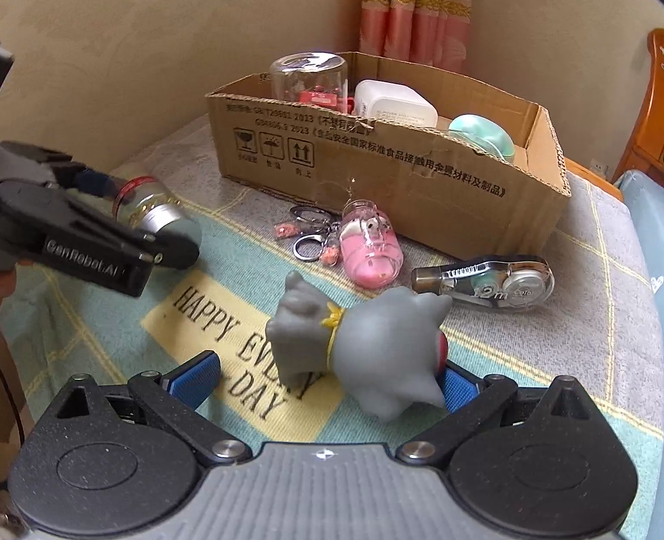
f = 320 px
[request] Is it the spot at pixel [545, 155] or the spot at pixel [479, 163] that's farther from the camera?
[reply] spot at pixel [545, 155]
[request] Does the spot at pixel [337, 118] or the spot at pixel [336, 262] sit farther from the camera?
[reply] spot at pixel [336, 262]
[request] For this image, is the spot at pixel [423, 358] less than 22 cm away from the camera? Return a boolean.
[reply] true
[request] What's the as-the-crow-flies distance from the spot at pixel [336, 262] to the spot at pixel [479, 163] in cm?
[reply] 10.3
[request] camera to the spot at pixel [539, 145] distance pls
Answer in cm.
[reply] 25.0
[request] depth from camera for the spot at pixel [268, 58]
Answer in cm.
[reply] 43.9
[request] need distance the spot at pixel [337, 118] to the spot at pixel [539, 145]
Answer in cm.
[reply] 21.7
[request] Determine the distance from the spot at pixel [268, 58] to the spot at pixel [545, 155]. Answer in cm.
[reply] 43.8
